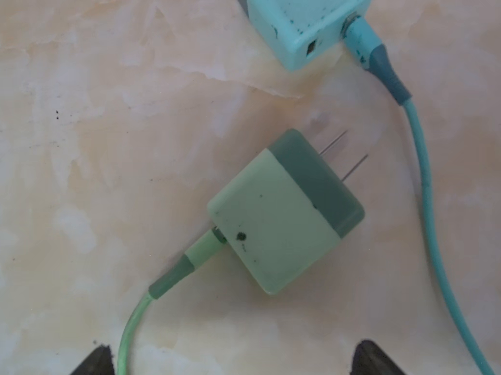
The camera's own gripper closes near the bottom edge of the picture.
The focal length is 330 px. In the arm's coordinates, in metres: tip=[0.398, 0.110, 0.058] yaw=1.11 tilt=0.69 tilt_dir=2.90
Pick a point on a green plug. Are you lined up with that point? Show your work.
Green plug: pixel (284, 210)
Going straight down, the gripper lands at: (247, 325)
Offset right in the picture ≈ 0.017 m
Offset up in the picture ≈ 0.043 m
Picture right, in the arm's axes = (cos(yaw), sin(yaw)) = (cos(1.11), sin(1.11)) = (0.445, 0.896)
Picture up, in the arm's axes = (-sin(yaw), cos(yaw)) = (-0.896, 0.445)
Move = offset right * picture right + offset up * picture up = 0.017 * (0.445, 0.896) + 0.043 * (-0.896, 0.445) = (-0.031, 0.034) m
New position = tip + move = (0.398, 0.110) + (-0.031, 0.034) = (0.367, 0.144) m
Distance to move = sqrt((-0.031)^2 + 0.034^2) = 0.046 m
Lined up (within 0.02 m)? 0.046 >= 0.02, so no
